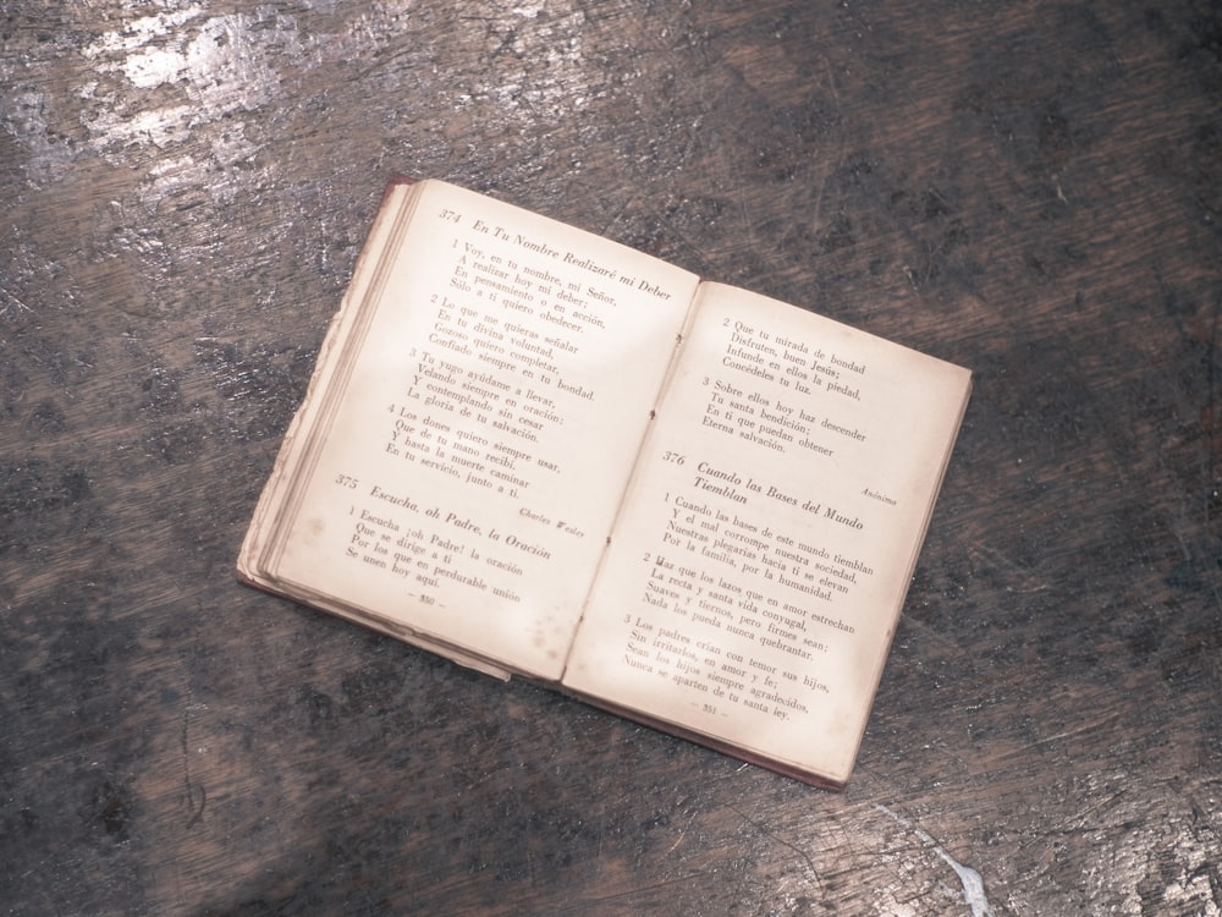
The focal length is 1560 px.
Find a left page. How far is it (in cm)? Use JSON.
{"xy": [471, 427], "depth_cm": 48.1}
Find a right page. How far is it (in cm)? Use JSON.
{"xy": [770, 533], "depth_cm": 48.7}
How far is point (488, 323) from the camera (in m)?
0.48
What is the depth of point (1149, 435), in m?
0.51
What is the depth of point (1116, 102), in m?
0.52
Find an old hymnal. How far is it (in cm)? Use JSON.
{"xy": [610, 479], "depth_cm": 48.2}
